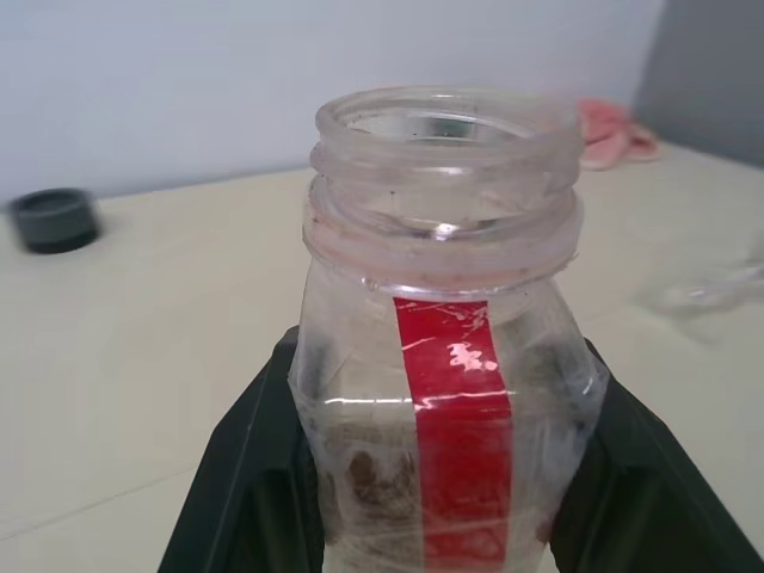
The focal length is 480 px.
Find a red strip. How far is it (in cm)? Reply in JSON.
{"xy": [460, 396], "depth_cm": 5.9}
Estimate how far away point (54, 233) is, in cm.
38.8
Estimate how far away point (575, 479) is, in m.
0.065
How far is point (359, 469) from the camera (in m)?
0.061
